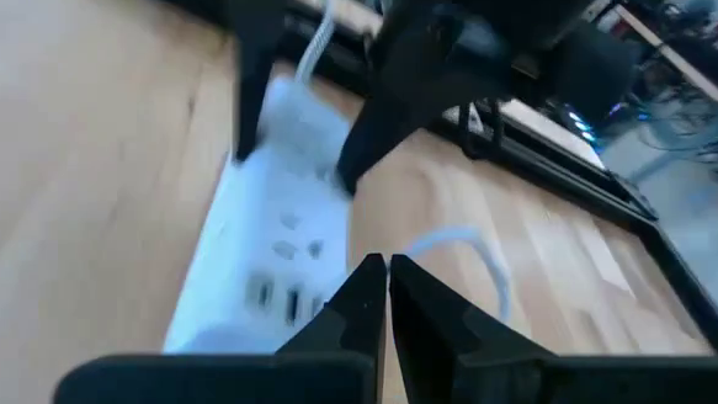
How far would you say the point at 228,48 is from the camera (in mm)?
260

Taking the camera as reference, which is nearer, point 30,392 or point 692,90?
point 30,392

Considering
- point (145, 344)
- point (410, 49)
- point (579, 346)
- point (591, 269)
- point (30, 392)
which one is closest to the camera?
point (30, 392)

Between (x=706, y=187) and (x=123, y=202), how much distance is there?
12.586 ft

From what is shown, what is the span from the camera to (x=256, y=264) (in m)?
0.124

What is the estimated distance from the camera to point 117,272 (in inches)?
5.56

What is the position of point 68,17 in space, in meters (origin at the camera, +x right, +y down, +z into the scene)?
(-0.149, -0.094, 0.200)

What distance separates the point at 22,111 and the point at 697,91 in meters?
3.544

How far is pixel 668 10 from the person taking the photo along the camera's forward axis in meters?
2.961

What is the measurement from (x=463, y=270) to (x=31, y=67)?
0.813 ft

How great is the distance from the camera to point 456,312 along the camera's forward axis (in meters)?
0.072

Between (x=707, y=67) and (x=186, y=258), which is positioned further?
(x=707, y=67)

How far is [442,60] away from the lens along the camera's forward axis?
140 mm

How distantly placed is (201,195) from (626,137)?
11.839 feet

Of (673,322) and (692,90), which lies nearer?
(673,322)

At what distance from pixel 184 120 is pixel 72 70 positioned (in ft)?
0.172

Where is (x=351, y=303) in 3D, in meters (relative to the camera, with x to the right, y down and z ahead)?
(-0.001, 0.019, 0.074)

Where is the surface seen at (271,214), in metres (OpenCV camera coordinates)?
(-0.031, 0.004, 0.139)

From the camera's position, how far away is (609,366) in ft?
0.115

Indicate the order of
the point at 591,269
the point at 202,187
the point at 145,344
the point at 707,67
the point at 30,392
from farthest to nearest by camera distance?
1. the point at 707,67
2. the point at 591,269
3. the point at 202,187
4. the point at 145,344
5. the point at 30,392

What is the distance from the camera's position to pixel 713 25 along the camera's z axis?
2.721 metres

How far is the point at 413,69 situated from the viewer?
0.152 meters

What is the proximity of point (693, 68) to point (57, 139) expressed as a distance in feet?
11.114
